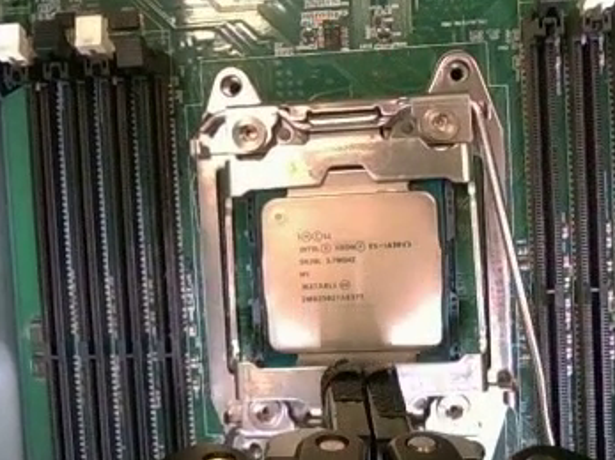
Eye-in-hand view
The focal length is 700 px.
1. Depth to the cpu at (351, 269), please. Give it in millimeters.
Around 167 millimeters.
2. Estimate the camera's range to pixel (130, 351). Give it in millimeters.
Maybe 182 millimeters.
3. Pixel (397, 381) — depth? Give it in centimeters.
Around 15.3 centimeters.
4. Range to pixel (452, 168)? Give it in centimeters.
Roughly 16.4 centimeters from the viewpoint.
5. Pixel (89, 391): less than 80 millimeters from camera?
No.
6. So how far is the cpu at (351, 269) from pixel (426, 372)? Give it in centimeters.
Somewhere around 3.0 centimeters.
